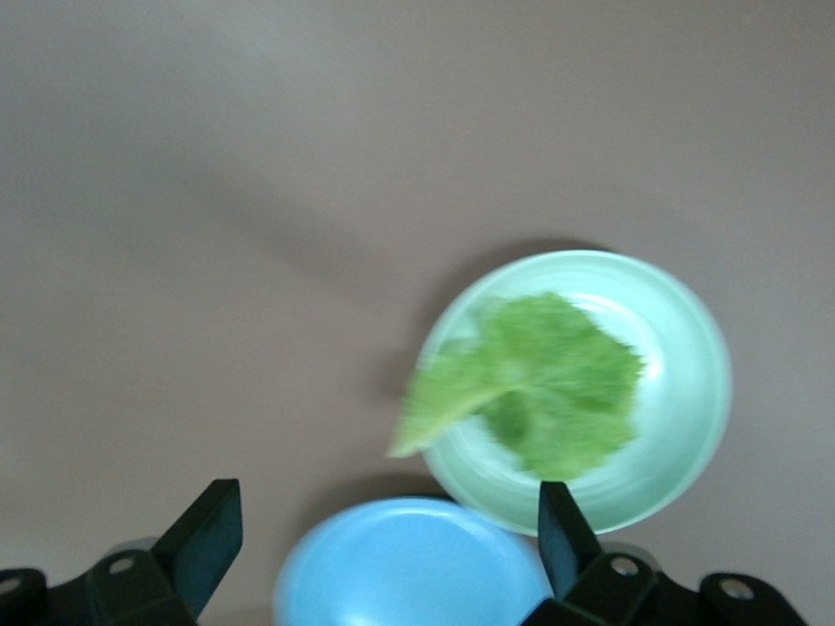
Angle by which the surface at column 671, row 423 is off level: 28 deg
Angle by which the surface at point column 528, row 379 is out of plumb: 80 deg
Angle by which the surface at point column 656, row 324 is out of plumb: 63 deg
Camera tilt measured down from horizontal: 78 deg
